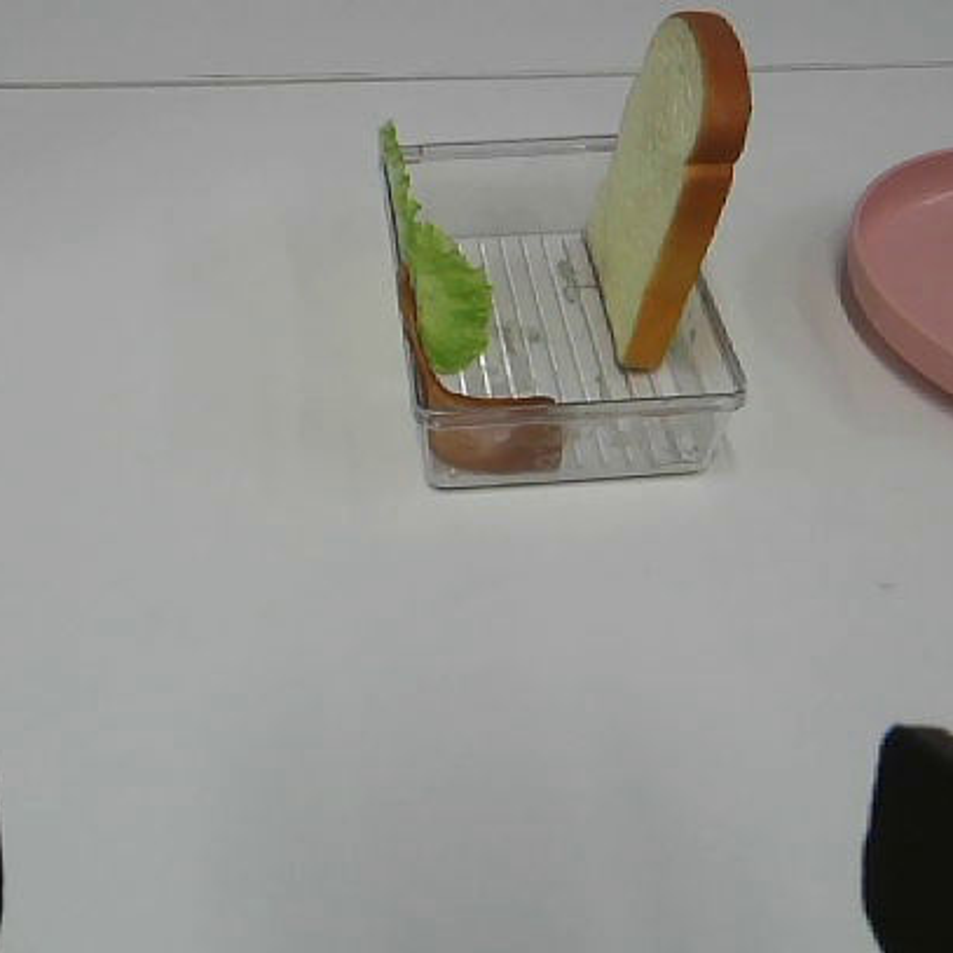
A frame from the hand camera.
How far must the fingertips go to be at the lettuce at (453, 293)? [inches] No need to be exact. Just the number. 16
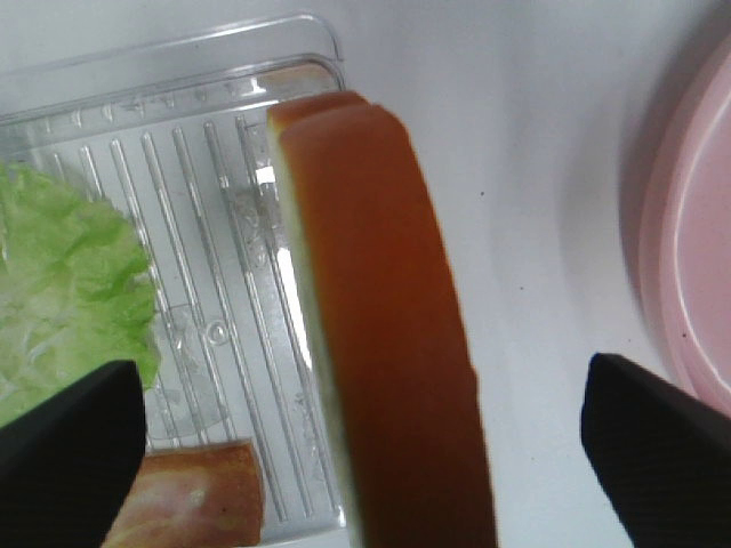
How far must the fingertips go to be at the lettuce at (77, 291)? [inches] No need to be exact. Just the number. 5
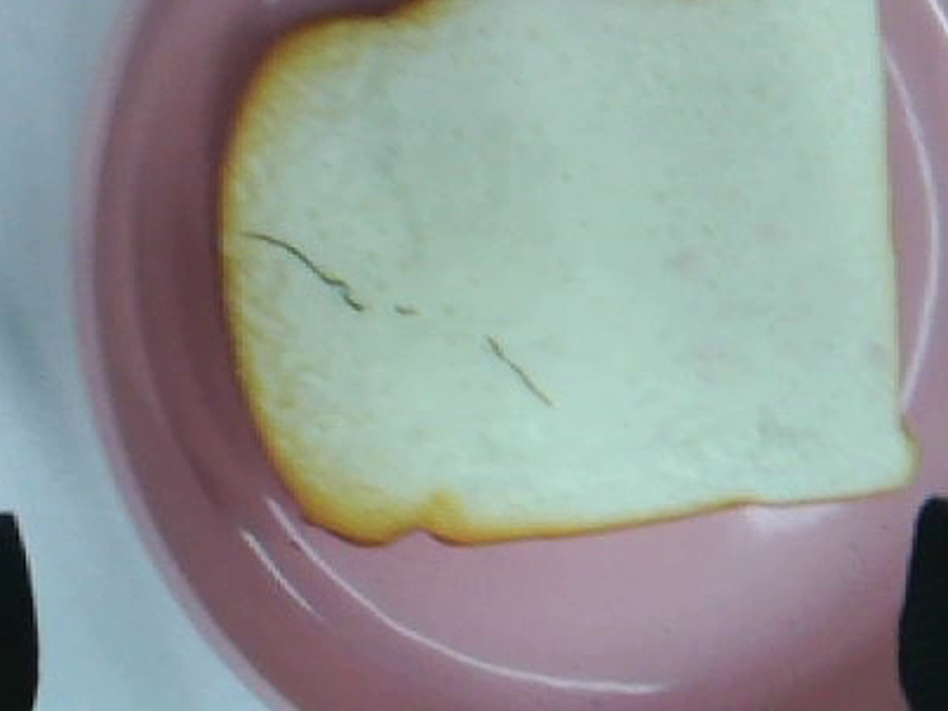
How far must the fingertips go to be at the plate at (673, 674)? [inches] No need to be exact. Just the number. 6
